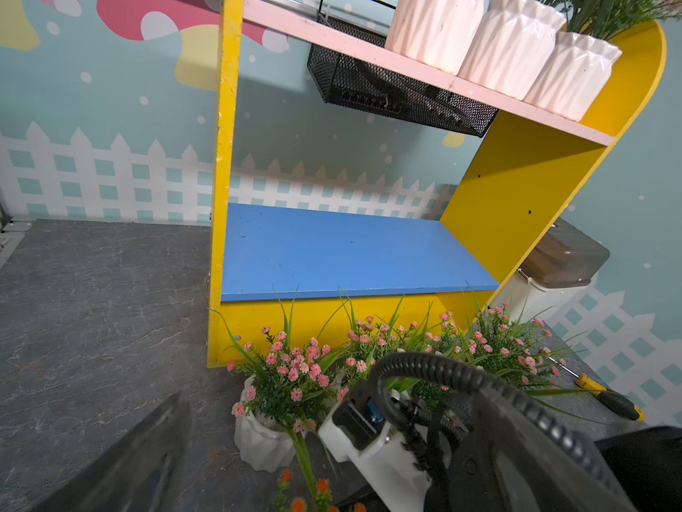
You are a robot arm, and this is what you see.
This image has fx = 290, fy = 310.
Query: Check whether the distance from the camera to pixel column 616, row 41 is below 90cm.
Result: yes
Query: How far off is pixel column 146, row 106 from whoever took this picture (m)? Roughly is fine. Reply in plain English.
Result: The estimated depth of pixel column 146, row 106 from the camera is 0.50m.
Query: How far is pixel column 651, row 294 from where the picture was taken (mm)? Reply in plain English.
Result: In camera coordinates, pixel column 651, row 294 has a depth of 621mm.
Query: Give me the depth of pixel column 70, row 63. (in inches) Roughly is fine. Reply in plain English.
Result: Pixel column 70, row 63 lies at roughly 17in from the camera.
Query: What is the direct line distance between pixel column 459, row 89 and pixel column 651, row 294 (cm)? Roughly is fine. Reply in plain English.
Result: Between pixel column 459, row 89 and pixel column 651, row 294, the distance is 67cm.
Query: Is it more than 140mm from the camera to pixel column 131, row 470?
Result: no
